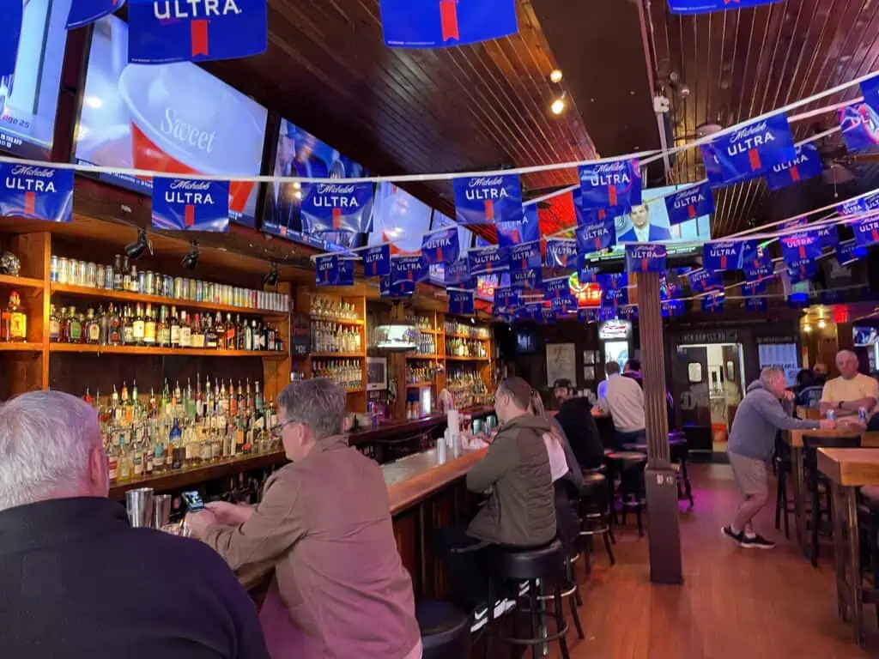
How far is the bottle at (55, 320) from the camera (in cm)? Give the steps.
Edge pixels: (55, 304), (54, 341)
Actual span ≈ 22.5 cm
Span in the image = sqrt((55 - 54)^2 + (341 - 304)^2) = 37 px
Focal length ≈ 660 px
Distance from the camera = focal length * actual span / span in the image = 660 * 22.5 / 37 = 401.4 cm
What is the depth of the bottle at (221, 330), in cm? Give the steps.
Edge pixels: (220, 311), (221, 348)
Actual span ≈ 29.6 cm
Span in the image = sqrt((221 - 220)^2 + (348 - 311)^2) = 37 px
Distance from the camera = focal length * actual span / span in the image = 660 * 29.6 / 37 = 528.0 cm
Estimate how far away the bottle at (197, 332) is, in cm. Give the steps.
Edge pixels: (197, 312), (197, 347)
Actual span ≈ 27.8 cm
Span in the image = 347 - 312 = 35 px
Distance from the camera = focal length * actual span / span in the image = 660 * 27.8 / 35 = 524.2 cm
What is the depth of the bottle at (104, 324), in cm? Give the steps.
Edge pixels: (102, 303), (105, 344)
Actual span ≈ 26.5 cm
Span in the image = sqrt((105 - 102)^2 + (344 - 303)^2) = 41 px
Distance from the camera = focal length * actual span / span in the image = 660 * 26.5 / 41 = 426.6 cm
